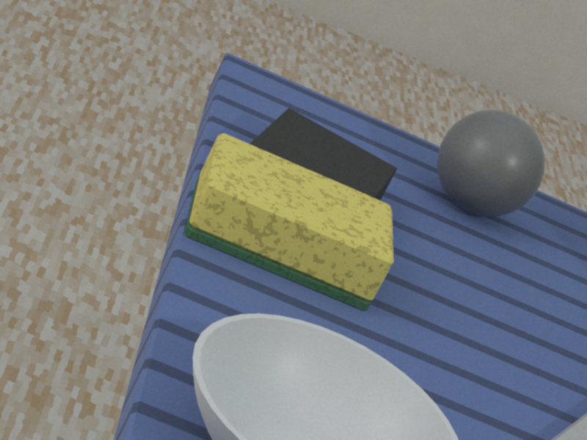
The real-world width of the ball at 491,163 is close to 65 mm.
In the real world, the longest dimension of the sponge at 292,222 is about 112 mm.
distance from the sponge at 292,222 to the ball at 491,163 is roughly 200 mm
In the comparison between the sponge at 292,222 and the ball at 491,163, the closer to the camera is the sponge.
